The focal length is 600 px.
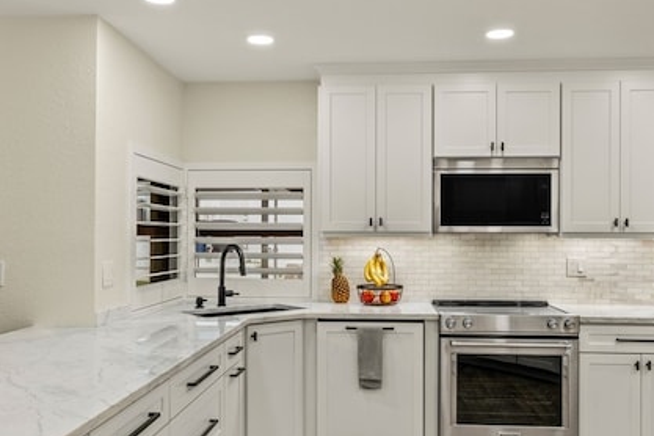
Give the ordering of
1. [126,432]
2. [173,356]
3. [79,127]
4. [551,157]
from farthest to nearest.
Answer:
[551,157]
[79,127]
[173,356]
[126,432]

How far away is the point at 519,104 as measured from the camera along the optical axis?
3.76m

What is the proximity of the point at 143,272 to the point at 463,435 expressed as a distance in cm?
211

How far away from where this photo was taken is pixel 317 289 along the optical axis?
4177 mm

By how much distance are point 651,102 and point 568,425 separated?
203 centimetres

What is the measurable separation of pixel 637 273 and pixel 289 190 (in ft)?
8.00

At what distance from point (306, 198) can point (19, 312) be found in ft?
6.40

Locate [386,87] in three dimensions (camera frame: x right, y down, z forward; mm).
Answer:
(384, -835, 3853)

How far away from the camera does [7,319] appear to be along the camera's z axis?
3.02 meters

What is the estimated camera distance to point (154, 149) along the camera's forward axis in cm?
374

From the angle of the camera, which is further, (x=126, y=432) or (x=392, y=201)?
(x=392, y=201)

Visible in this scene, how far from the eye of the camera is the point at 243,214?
4.22m

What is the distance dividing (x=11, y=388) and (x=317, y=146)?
2688 millimetres

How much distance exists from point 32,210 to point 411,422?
2.39m

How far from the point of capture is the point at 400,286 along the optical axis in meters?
3.91

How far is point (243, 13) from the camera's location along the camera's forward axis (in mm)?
2987

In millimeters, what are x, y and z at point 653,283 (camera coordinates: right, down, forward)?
(2192, 438, 3939)

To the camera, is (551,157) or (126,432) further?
(551,157)

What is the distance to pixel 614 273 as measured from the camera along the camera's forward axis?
397cm

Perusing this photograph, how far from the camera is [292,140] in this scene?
4.23 meters

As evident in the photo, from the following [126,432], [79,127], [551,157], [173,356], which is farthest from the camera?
[551,157]

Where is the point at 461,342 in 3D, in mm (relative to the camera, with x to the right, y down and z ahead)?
(783, 724, 3406)

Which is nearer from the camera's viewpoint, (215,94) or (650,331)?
(650,331)
